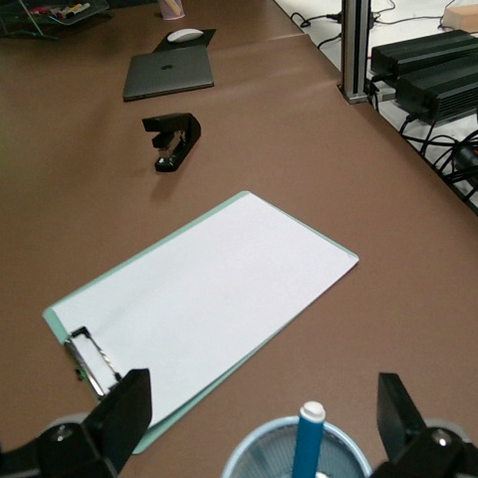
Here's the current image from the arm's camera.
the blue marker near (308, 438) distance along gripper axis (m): 0.05
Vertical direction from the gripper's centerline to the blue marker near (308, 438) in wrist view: down
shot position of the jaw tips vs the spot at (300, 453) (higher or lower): higher
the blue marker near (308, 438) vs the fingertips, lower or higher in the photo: lower
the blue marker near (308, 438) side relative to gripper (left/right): right
